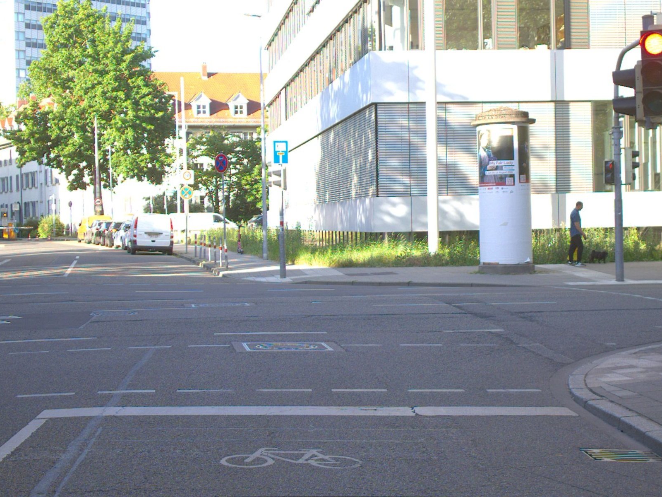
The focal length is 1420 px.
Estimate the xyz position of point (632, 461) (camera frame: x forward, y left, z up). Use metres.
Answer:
(9.54, -2.02, -1.42)

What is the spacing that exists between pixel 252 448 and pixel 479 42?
43.6 meters

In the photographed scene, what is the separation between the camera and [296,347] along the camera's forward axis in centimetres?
1678

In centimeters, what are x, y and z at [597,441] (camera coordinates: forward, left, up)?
(1036, -194, -140)

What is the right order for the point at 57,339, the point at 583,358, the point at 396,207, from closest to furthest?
the point at 583,358 < the point at 57,339 < the point at 396,207

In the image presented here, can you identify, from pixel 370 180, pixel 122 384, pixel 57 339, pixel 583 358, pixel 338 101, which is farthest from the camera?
pixel 338 101

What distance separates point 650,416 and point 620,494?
2788mm

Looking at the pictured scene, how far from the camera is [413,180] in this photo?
47.1 meters

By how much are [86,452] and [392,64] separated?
38.3 meters

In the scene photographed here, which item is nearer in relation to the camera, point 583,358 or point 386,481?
point 386,481

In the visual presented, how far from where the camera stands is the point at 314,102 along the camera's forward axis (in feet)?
235

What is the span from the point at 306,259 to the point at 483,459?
35.5 m

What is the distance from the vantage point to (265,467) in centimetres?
886

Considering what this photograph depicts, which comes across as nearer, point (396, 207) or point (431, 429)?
point (431, 429)

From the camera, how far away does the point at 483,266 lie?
39272mm

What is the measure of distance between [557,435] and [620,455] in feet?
2.78

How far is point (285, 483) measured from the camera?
846 centimetres

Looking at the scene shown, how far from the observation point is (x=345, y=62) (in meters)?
59.2

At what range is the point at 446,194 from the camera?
43183mm

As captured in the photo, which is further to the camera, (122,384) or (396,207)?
(396,207)

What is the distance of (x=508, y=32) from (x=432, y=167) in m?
5.20

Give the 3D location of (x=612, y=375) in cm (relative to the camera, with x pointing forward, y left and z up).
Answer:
(1399, -277, -125)

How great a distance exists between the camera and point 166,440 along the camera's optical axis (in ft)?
33.0
